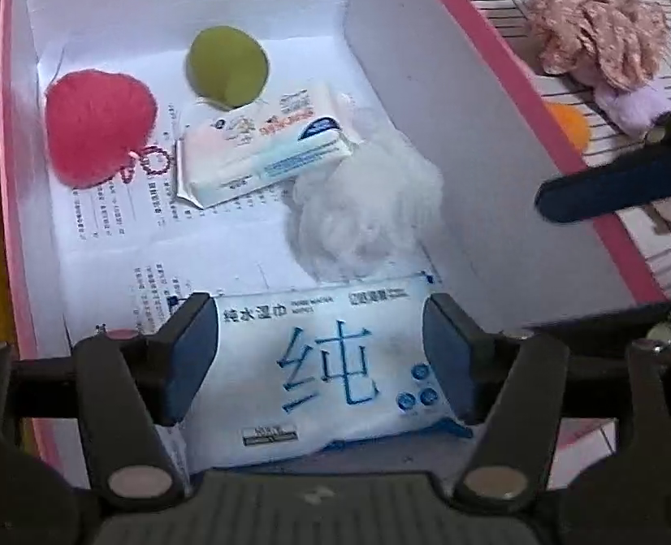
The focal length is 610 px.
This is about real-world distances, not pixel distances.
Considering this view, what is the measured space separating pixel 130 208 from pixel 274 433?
13.3 cm

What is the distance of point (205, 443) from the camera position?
238 mm

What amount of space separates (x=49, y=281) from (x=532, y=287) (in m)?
0.20

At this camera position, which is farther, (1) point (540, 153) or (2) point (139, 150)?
(2) point (139, 150)

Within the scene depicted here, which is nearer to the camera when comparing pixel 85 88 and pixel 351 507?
pixel 351 507

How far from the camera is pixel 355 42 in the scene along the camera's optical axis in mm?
359

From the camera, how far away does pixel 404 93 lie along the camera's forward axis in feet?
1.05

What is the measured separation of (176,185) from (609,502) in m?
0.28

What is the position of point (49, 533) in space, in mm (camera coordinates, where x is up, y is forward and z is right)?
(-27, 50, -27)

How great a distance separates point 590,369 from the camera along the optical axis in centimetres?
10.1

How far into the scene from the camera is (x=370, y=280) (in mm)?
292

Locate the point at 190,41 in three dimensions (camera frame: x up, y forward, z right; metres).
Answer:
(0.136, 0.336, -0.087)

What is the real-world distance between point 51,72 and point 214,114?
0.10m

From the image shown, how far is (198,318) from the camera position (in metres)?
0.14

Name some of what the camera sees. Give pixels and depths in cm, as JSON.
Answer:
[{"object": "green ball", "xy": [226, 66], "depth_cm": 31.0}, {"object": "white fluffy wad", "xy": [364, 207], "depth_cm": 26.3}, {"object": "floral pink cloth", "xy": [600, 28], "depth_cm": 35.1}, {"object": "red pompom", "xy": [99, 127], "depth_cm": 26.8}, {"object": "pink box", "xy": [478, 27], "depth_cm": 25.1}, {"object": "small tissue packet", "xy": [266, 144], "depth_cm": 27.2}]

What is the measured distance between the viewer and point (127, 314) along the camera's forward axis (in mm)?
263

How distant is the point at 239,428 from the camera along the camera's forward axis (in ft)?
0.79

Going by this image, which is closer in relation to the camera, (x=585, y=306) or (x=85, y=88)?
(x=585, y=306)
